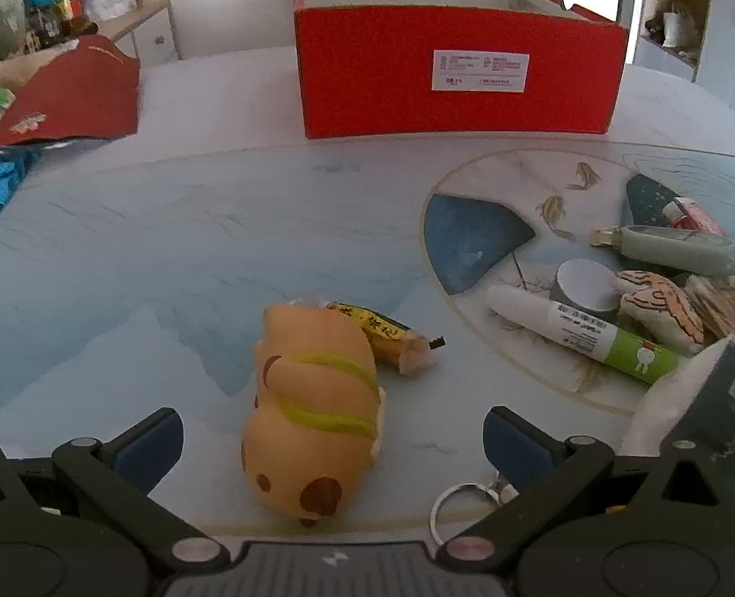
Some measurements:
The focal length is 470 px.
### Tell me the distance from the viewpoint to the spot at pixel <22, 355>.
21.1cm

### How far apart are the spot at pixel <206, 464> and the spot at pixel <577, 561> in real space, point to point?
15.8cm

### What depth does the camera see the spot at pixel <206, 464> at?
17.5cm

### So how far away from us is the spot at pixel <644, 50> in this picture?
229.6cm

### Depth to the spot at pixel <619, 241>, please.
25.2cm

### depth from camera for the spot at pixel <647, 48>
225.7cm

